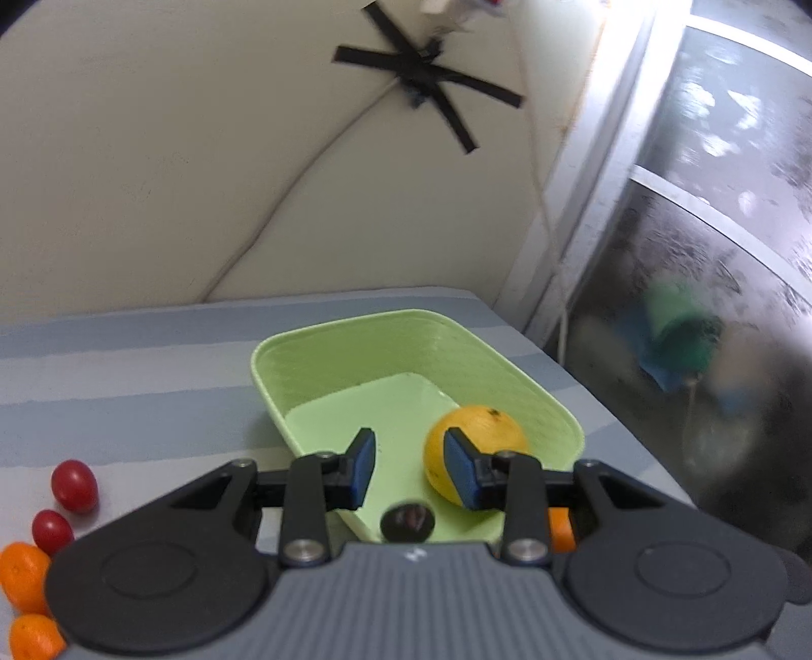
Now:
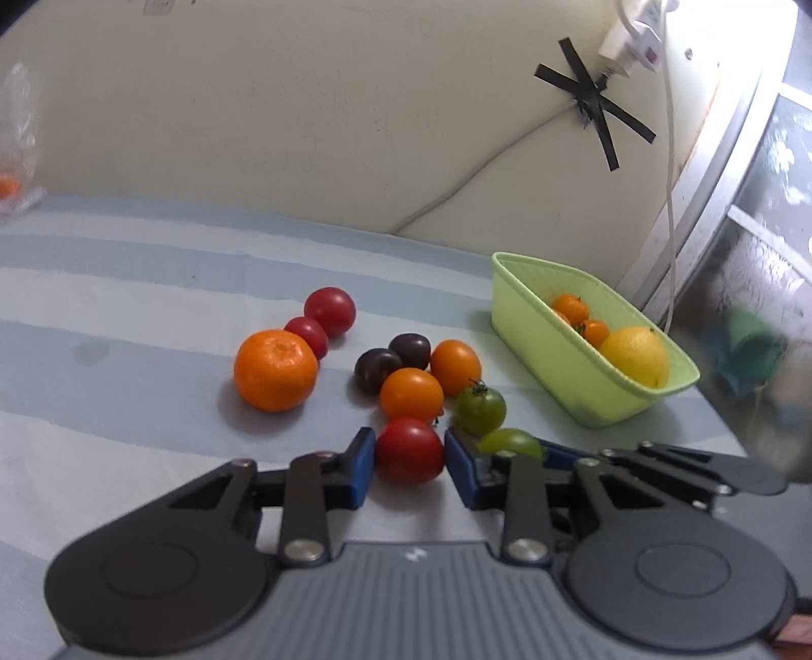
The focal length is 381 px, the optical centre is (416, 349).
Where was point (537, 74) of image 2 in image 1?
[337, 59]
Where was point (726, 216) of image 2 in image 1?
[630, 180]
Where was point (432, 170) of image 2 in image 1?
[224, 218]
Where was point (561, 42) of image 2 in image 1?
[366, 9]
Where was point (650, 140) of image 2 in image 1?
[516, 104]
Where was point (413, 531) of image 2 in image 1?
out of view
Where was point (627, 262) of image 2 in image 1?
[511, 252]
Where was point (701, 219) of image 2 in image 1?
[597, 188]
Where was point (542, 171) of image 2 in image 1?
[369, 177]
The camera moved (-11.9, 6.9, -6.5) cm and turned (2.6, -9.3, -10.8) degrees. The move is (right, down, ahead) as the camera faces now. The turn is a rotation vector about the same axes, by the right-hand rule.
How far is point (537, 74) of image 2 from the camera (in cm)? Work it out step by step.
In image 1: (337, 59)
Lens distortion: too large to triangulate
Estimated depth: about 33.6 cm
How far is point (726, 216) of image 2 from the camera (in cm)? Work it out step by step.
In image 1: (630, 180)
Lens distortion: too large to triangulate
Estimated depth: about 43.9 cm
